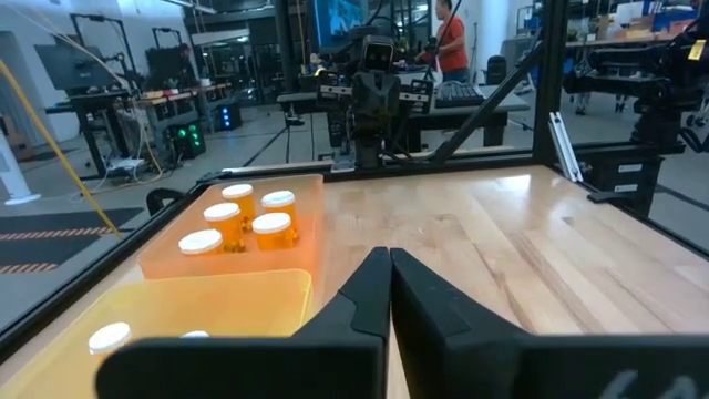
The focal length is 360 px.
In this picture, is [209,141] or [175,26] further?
[209,141]

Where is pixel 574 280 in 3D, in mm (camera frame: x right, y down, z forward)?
(228, 82, 374)

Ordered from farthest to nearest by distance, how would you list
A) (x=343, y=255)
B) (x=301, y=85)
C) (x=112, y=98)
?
(x=112, y=98) → (x=301, y=85) → (x=343, y=255)

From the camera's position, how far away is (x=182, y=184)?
11.886 feet

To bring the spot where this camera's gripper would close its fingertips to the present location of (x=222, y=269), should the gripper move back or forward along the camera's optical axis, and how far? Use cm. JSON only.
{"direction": "forward", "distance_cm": 25.4}

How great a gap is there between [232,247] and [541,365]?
491 millimetres

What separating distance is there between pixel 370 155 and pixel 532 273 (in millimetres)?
433

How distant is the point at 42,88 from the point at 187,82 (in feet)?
4.939

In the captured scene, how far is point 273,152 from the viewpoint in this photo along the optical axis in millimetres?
4342

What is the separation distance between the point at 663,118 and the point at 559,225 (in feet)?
1.475

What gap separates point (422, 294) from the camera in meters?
0.075

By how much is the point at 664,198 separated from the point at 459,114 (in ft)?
6.771

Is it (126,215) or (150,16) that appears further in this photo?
(150,16)

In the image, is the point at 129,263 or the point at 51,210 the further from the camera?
the point at 51,210

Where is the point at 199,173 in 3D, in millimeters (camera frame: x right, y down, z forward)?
(-1739, -325, 3947)

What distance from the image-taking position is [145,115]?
391.8cm

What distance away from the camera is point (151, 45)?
436.6 cm

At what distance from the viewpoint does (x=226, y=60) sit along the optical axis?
4846mm

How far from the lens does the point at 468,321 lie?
6.3 centimetres

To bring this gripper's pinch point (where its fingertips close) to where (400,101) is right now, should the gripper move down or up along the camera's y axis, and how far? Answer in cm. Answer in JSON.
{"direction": "up", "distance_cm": 18.2}

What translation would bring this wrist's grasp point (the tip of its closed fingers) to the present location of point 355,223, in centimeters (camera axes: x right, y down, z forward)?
(-1.4, 1.3, 45.1)

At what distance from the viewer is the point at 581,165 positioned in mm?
739

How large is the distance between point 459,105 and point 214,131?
5.062 metres

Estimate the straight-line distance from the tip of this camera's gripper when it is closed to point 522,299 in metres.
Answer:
0.300

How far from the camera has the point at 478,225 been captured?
51.4 centimetres

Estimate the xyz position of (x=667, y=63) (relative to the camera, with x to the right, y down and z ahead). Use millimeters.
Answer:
(602, -270, 689)

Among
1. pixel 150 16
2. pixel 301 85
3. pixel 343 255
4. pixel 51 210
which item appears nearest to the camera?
pixel 343 255
